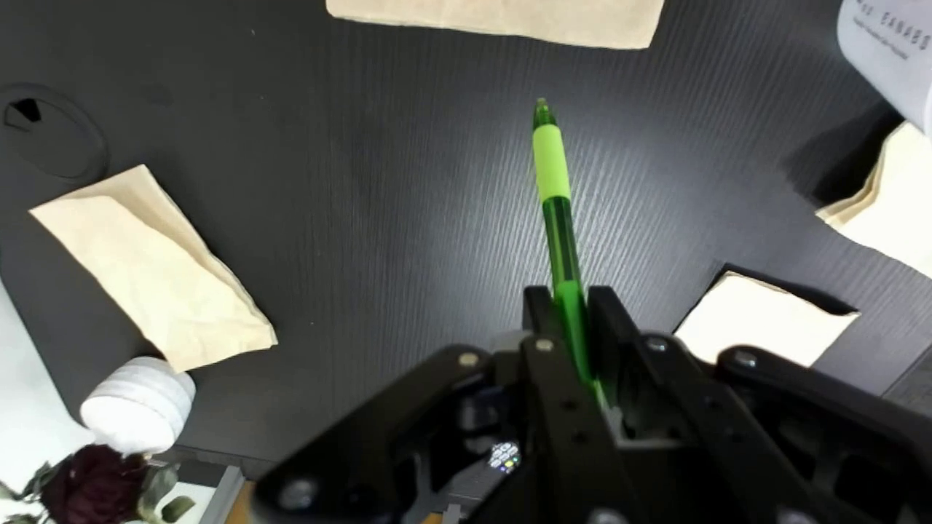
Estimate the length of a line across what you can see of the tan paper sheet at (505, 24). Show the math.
Real size ≈ 13.6 cm
Endpoints: (386, 24), (657, 24)
Size in pixels = 657 − 386 = 271 px
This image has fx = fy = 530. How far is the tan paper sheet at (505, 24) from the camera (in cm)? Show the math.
Depth = focal length × real size / size in pixels = 530 × 13.6 / 271 = 26.6 cm
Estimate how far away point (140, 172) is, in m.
0.35
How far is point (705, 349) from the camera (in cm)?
39.3
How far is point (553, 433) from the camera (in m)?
0.09
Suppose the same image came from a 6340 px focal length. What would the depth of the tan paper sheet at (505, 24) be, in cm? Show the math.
Depth = focal length × real size / size in pixels = 6340 × 13.6 / 271 = 318.2 cm
